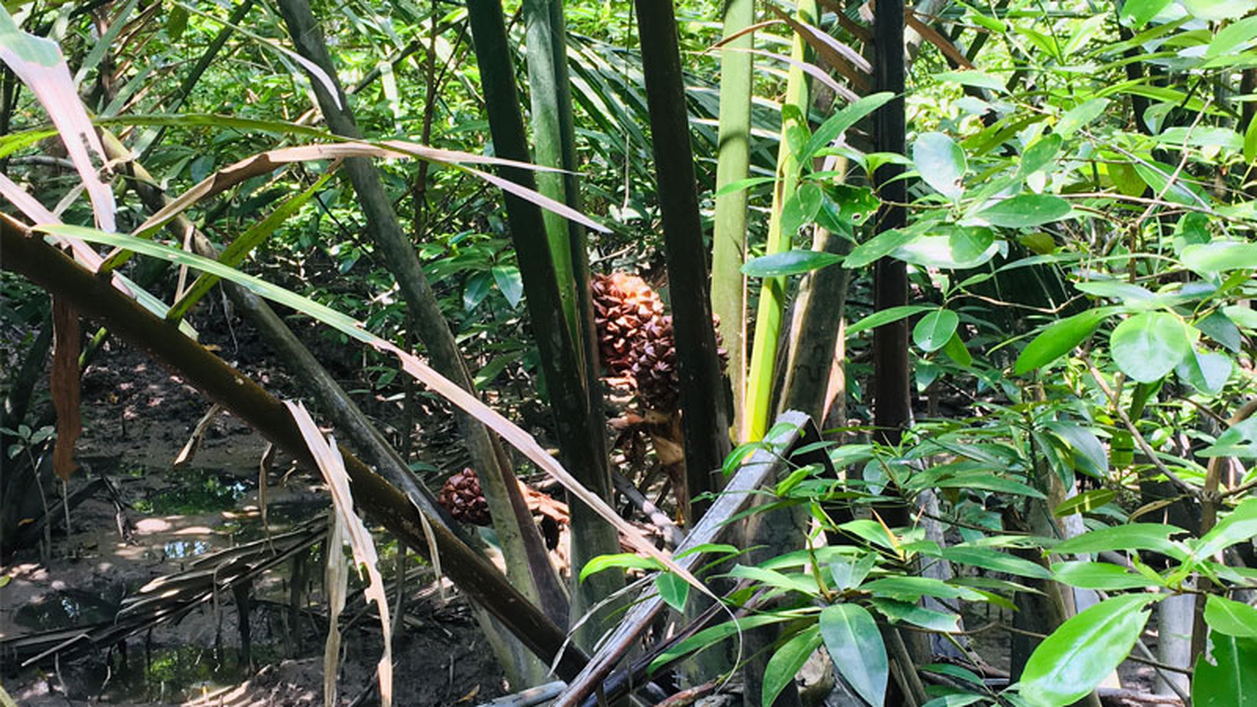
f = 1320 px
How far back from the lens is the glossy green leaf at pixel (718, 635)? 1.2 meters
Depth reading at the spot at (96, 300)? 1.1 meters
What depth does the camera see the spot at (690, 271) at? 1.6 meters
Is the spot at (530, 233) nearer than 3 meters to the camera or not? Yes
